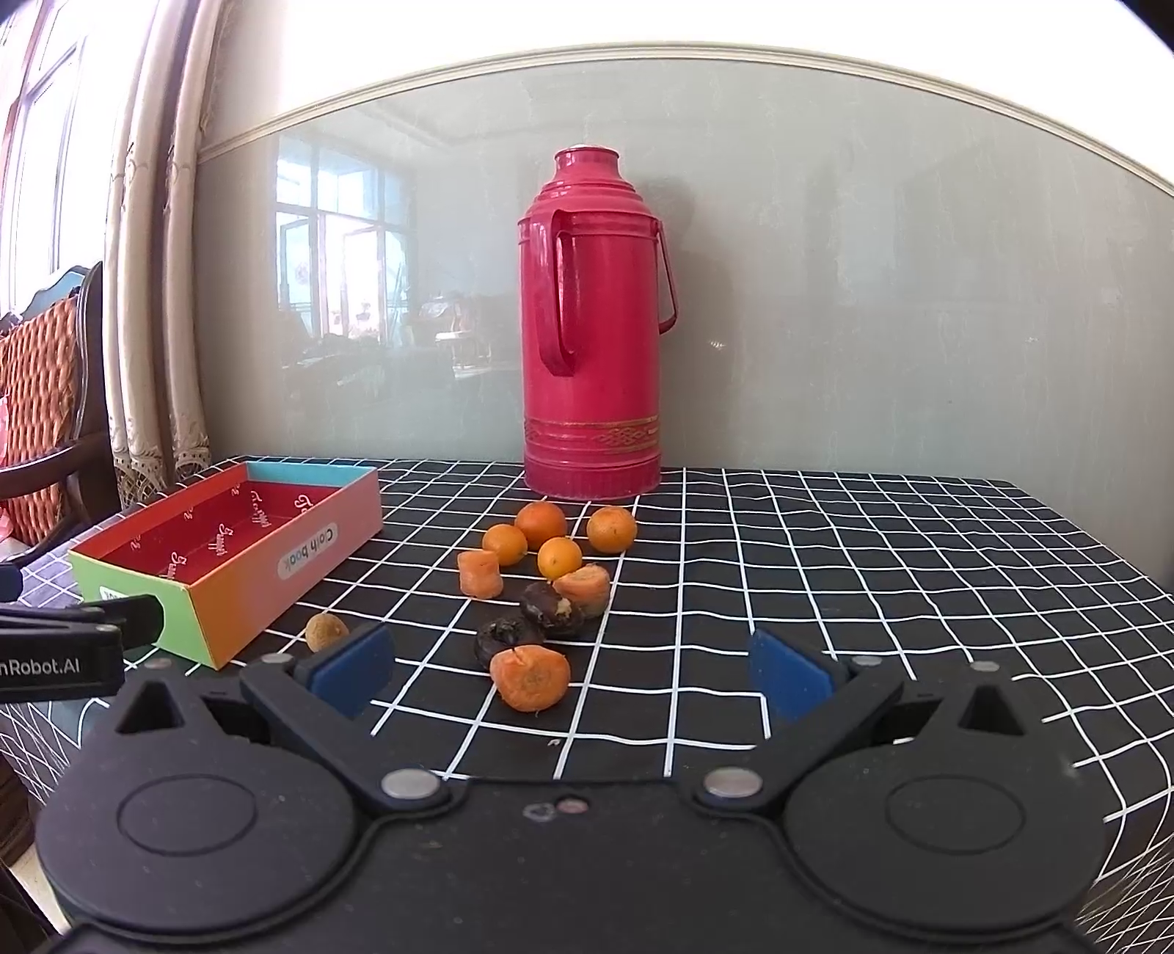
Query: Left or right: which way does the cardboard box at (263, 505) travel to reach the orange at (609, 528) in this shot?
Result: Right.
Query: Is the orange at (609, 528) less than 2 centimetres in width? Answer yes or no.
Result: No.
